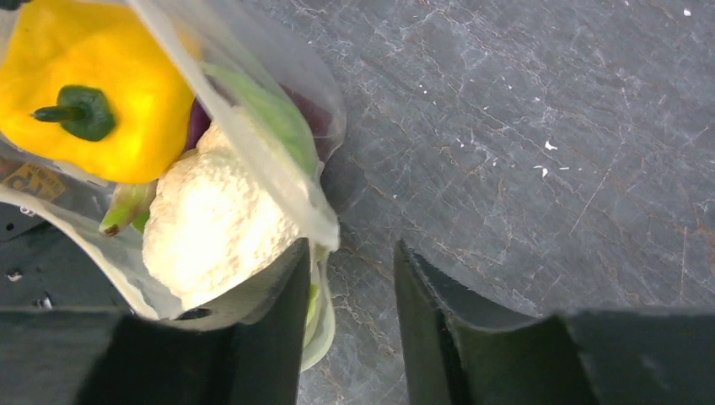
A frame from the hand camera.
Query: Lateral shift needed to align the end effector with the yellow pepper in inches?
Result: It comes to 3.7 inches left.
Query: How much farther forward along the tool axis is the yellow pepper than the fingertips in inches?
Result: Around 1.4 inches to go.
